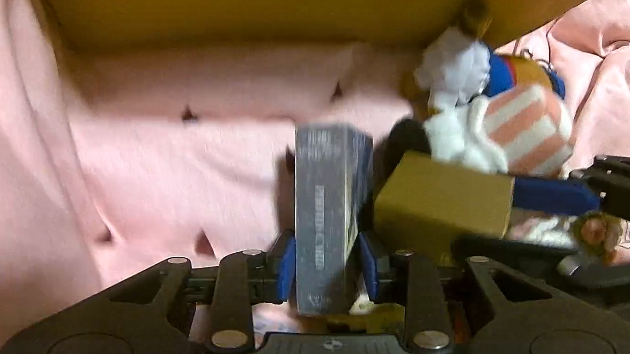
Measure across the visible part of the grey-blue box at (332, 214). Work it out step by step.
Real size ≈ 8.4 cm
Edges: (331, 313), (334, 123)
Size in pixels = sqrt((334 - 331)^2 + (313 - 123)^2) = 190 px
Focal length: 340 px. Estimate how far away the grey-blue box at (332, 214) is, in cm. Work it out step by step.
Depth = focal length * real size / size in pixels = 340 * 8.4 / 190 = 15.0 cm
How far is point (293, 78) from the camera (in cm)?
20.5
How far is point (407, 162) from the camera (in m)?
0.18
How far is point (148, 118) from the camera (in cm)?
16.0
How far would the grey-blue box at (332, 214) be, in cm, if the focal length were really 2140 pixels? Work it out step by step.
Depth = focal length * real size / size in pixels = 2140 * 8.4 / 190 = 94.6 cm
